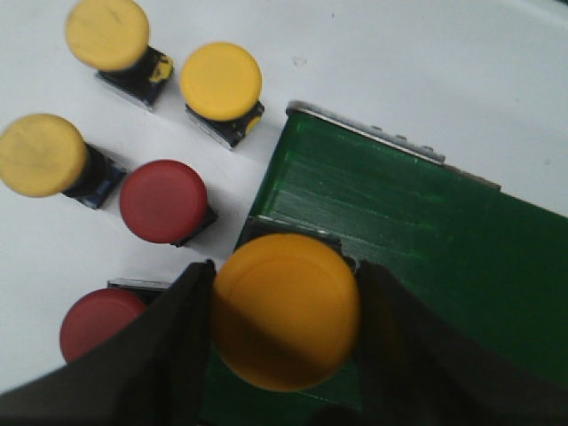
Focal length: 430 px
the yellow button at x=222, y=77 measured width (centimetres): 3.7
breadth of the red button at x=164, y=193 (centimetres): 3.7
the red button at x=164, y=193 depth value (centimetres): 19.4
